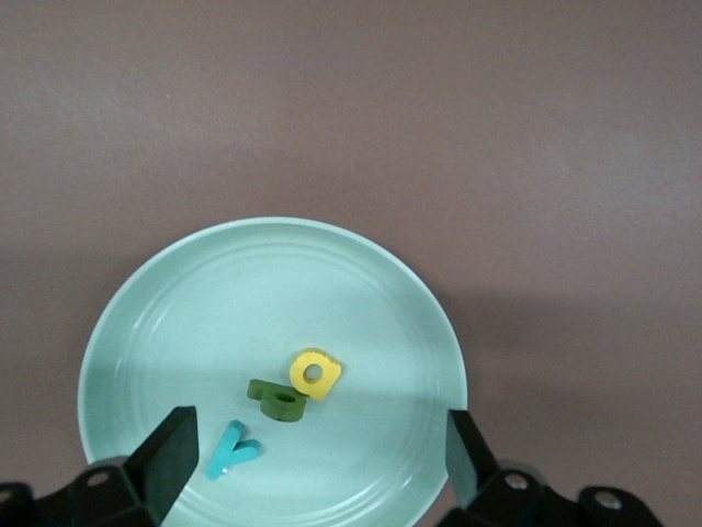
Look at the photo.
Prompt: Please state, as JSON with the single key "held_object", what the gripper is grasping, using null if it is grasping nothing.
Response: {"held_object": null}

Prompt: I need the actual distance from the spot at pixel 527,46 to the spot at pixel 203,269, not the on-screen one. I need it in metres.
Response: 0.212 m

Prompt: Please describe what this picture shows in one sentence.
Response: A pale turquoise plate holding small yellow, green and blue letter-shaped pieces rests on a plain brownish surface, with the black jaws of a gripper visible at the bottom of the view.

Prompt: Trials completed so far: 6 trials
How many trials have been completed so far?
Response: 6 trials

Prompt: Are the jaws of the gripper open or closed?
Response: Open

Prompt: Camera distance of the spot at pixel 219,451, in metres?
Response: 0.237 m

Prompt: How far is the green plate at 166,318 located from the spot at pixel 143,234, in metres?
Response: 0.048 m

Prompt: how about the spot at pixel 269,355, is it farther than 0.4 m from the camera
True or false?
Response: false

